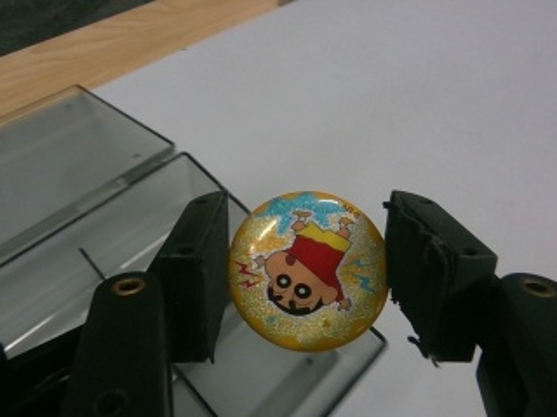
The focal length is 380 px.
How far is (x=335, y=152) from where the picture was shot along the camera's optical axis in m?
0.249

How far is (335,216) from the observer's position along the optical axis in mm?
94

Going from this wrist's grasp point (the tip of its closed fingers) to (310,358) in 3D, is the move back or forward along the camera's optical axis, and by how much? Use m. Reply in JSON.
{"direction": "forward", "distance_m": 0.065}

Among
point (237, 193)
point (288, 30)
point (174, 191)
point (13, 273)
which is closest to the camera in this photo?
point (13, 273)

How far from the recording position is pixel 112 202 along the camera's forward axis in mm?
166

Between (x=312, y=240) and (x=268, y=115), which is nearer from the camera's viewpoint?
(x=312, y=240)

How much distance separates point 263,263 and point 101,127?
19.5 cm

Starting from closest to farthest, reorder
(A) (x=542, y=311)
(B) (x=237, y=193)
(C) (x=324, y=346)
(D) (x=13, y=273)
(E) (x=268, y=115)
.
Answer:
(A) (x=542, y=311)
(C) (x=324, y=346)
(D) (x=13, y=273)
(B) (x=237, y=193)
(E) (x=268, y=115)

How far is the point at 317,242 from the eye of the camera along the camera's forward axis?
0.297ft

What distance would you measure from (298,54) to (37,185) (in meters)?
0.207

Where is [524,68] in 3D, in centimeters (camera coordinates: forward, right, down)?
(32.6, 21.2, -12.1)

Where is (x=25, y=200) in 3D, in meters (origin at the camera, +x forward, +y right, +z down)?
(0.204, -0.139, -0.004)

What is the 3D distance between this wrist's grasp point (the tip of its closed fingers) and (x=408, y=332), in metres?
0.111

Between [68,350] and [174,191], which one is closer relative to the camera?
[68,350]

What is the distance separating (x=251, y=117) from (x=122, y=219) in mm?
116

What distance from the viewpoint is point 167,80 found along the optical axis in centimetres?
26.7

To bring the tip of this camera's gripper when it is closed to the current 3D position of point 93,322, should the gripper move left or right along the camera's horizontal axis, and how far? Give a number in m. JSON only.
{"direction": "left", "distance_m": 0.037}

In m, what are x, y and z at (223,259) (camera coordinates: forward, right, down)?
(0.088, -0.013, 0.012)

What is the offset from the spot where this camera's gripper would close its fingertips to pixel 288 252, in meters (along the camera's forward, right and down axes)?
(-0.024, -0.006, 0.003)

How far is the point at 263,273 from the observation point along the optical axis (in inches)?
3.48

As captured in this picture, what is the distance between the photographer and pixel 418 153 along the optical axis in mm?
257

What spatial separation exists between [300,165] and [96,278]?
0.133 metres

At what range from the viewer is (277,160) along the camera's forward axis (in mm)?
240

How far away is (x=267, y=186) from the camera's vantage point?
0.228 meters

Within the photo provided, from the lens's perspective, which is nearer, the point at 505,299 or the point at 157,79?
the point at 505,299

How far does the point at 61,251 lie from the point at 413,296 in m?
0.149

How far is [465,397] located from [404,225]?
140 mm
